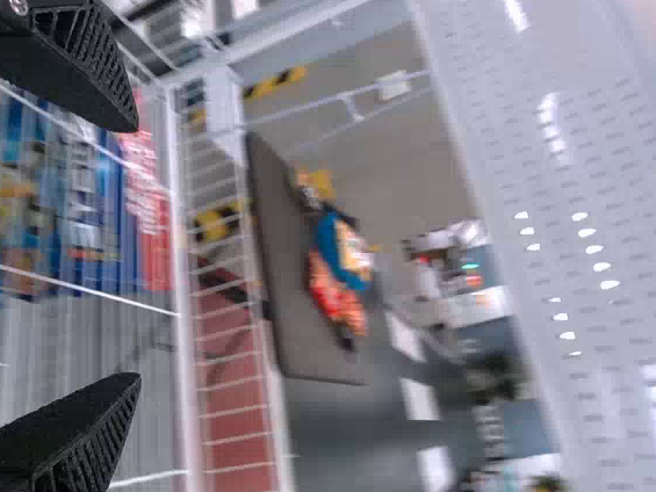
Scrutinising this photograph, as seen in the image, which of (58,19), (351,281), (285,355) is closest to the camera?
(58,19)

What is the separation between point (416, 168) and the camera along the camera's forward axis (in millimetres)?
1901

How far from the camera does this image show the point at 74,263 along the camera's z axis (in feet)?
1.569

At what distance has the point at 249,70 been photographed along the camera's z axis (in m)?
2.333

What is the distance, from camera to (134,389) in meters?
0.151

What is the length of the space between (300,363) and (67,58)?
1.171m

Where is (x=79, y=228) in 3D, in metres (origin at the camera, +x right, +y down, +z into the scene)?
(-0.269, -0.020, 0.490)

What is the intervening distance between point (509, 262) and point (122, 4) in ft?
8.510

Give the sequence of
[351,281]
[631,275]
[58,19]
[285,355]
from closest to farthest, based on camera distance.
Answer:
[58,19] < [631,275] < [285,355] < [351,281]

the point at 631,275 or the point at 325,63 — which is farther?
the point at 325,63

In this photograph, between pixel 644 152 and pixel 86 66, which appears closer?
pixel 86 66

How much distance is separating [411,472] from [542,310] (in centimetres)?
541.2

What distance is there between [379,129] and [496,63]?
1.400 metres

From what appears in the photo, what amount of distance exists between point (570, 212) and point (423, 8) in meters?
0.293

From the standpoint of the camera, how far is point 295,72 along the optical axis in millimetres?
2211

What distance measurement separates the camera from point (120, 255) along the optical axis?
512mm

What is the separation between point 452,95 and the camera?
480 mm

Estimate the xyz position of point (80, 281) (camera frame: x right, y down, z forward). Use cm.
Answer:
(-26.2, 3.8, 47.9)

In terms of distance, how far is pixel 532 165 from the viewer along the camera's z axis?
43.0cm

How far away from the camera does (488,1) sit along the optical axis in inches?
19.67

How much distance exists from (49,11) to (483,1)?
503 mm

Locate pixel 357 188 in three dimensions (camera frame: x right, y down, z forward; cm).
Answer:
(12.3, -24.6, 196.9)
